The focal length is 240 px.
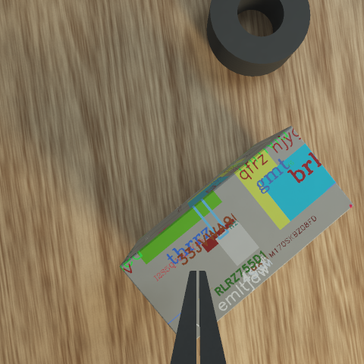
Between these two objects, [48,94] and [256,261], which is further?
[48,94]

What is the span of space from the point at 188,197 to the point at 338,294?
137mm

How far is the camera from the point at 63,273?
175mm

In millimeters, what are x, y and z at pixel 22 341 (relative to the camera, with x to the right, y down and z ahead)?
(-113, 113, 174)

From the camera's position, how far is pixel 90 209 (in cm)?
17.5

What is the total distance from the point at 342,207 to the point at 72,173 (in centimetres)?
17.2

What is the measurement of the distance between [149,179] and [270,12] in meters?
0.15

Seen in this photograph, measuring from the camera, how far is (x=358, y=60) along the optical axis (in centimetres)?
17.8

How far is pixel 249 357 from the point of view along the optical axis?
176 millimetres

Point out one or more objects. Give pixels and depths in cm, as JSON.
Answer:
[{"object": "box", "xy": [237, 228], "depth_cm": 11.8}]

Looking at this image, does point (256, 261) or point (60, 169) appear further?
point (60, 169)

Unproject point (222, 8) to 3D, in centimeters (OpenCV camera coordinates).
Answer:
(2.7, -11.6, 15.8)

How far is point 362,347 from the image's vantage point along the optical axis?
0.18m

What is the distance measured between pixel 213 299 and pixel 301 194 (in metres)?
0.07

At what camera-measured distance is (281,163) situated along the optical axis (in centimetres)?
11.8

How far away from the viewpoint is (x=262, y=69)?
0.545 ft

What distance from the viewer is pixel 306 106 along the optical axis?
6.98 inches
